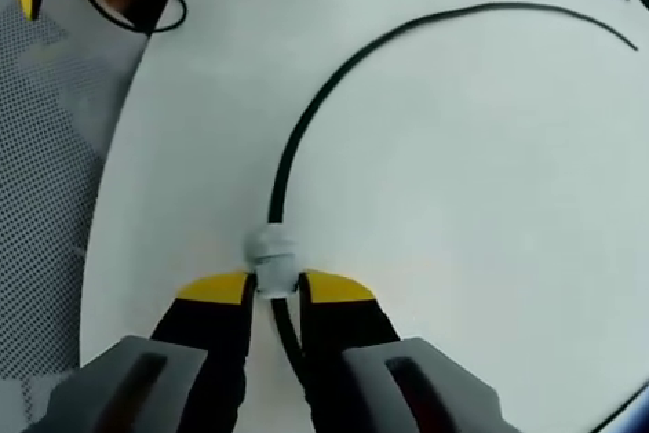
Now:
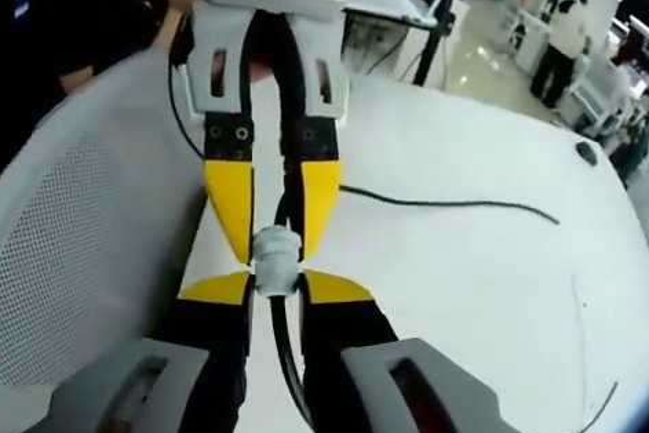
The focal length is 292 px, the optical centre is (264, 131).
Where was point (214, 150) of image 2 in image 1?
moved
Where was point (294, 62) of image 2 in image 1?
moved
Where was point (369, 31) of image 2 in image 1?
out of view
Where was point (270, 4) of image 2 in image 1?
moved
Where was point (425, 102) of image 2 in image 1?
out of view
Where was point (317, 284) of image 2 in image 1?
on the gripper
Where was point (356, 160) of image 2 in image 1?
out of view
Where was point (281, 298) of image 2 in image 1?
on the gripper
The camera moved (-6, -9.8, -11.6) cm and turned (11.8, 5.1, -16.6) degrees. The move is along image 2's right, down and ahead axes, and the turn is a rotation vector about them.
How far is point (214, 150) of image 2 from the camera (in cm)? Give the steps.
Same point in image 1: it moved, so can't triangulate
Estimated depth: about 12.6 cm
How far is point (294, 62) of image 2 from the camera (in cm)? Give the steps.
Same point in image 1: it moved, so can't triangulate
Estimated depth: about 15.0 cm
